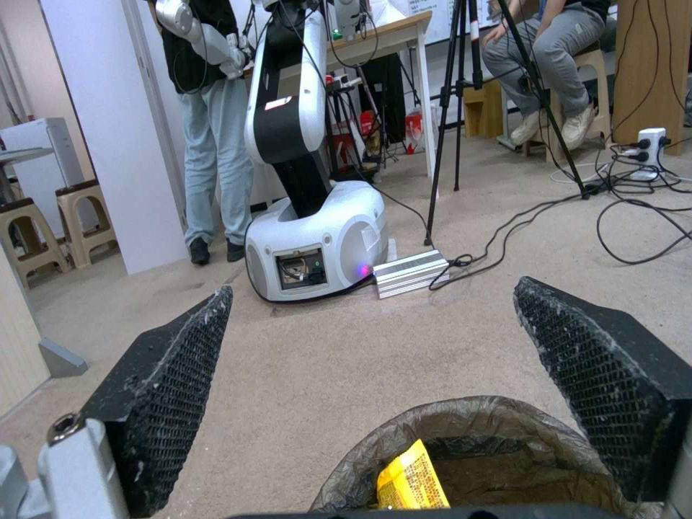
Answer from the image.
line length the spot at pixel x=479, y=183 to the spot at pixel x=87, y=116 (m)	2.00
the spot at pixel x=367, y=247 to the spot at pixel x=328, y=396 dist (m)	0.46
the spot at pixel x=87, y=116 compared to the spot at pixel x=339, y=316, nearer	spot at pixel x=339, y=316
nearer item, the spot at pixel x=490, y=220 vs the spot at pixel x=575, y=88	spot at pixel x=490, y=220
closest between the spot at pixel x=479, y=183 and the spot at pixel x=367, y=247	spot at pixel x=367, y=247
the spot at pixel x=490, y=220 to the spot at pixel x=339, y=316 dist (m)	0.73
